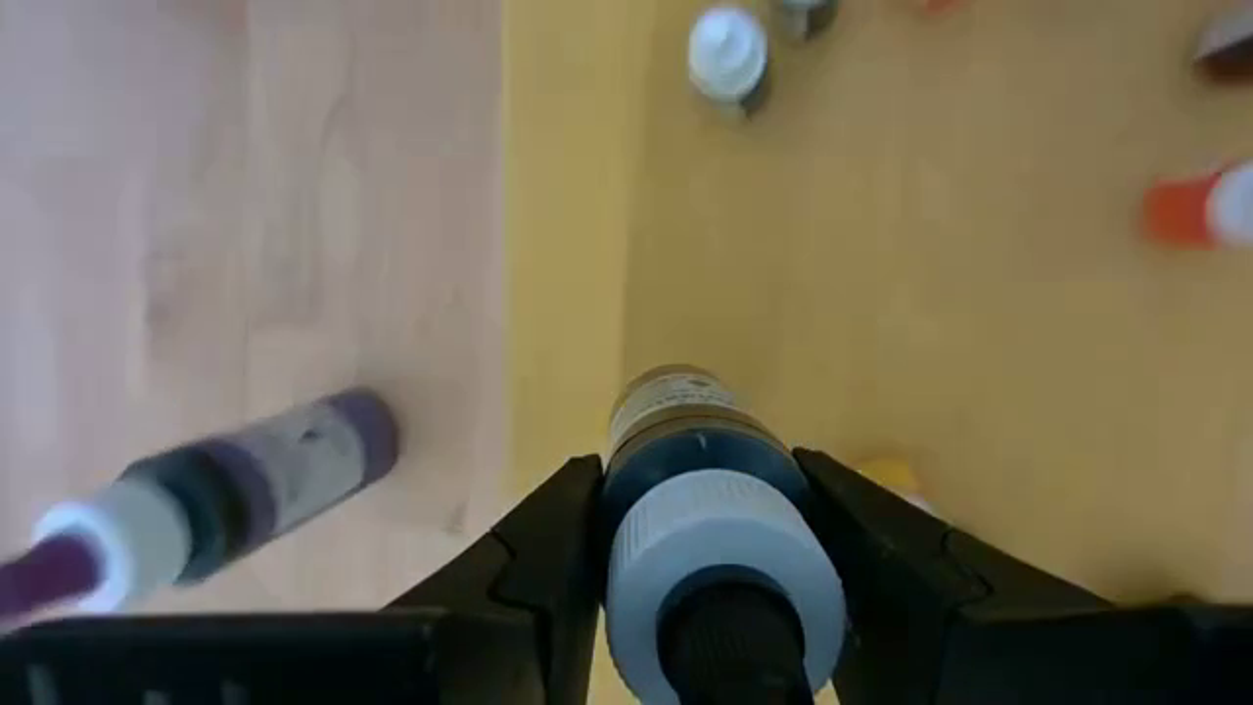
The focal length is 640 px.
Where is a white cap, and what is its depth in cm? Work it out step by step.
Position in the image: (725, 47)
Edges: (688, 56), (768, 56)
Size in pixels = 768 - 688 = 80 px
Real size: about 1.8 cm
Depth = focal length * real size / size in pixels = 640 * 1.8 / 80 = 14.4 cm
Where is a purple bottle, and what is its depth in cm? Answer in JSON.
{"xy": [233, 488], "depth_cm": 15.5}
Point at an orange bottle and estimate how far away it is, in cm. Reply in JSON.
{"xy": [1205, 206], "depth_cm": 14.2}
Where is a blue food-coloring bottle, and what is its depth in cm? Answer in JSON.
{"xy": [699, 488], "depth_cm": 7.7}
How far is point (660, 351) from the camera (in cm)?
19.1
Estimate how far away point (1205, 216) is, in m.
0.142
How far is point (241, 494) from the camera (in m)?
0.157
